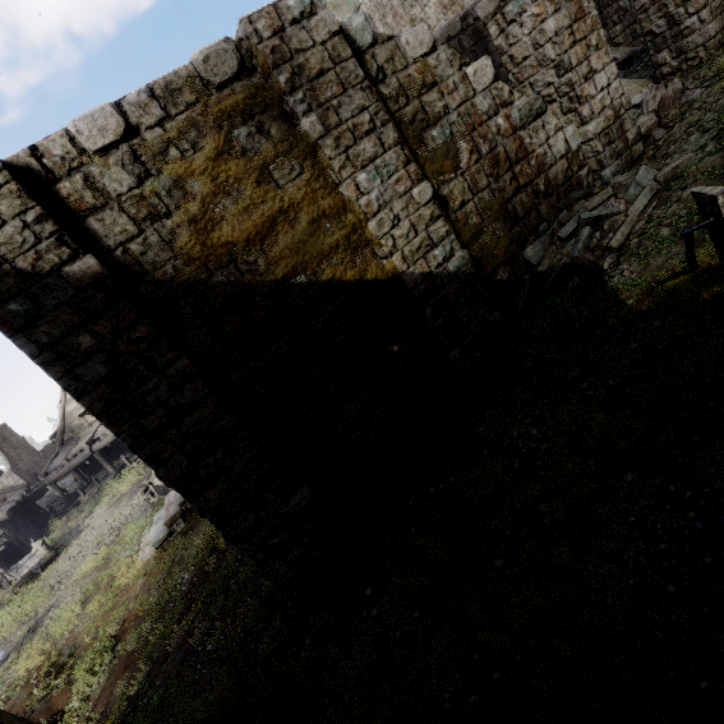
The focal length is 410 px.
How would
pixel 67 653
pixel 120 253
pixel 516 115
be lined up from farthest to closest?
pixel 67 653 → pixel 516 115 → pixel 120 253

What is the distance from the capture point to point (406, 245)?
6.79 meters

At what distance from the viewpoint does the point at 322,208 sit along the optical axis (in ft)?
21.3

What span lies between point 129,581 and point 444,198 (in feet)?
48.8

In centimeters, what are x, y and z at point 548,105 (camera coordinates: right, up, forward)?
(394, 539, 860)

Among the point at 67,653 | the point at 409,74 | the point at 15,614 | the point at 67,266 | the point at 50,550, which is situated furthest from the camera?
the point at 50,550

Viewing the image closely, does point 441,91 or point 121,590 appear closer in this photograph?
point 441,91

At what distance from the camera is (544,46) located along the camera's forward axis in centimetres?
795

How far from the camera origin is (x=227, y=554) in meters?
10.5

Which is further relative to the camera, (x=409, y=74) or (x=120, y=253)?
(x=409, y=74)

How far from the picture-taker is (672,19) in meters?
9.76

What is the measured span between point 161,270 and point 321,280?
226cm

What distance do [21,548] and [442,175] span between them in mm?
31290

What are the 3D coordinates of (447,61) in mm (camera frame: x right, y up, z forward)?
(1505, 5203, 7196)

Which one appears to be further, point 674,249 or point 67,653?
point 67,653

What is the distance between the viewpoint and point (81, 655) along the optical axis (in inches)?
469

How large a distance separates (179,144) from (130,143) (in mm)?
581

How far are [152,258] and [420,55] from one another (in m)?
5.49

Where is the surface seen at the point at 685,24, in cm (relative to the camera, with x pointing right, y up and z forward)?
(768, 799, 964)

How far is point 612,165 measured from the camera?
27.9 feet

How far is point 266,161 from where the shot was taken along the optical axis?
6.12 meters

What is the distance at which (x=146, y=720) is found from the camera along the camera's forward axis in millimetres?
7740

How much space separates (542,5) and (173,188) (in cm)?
742
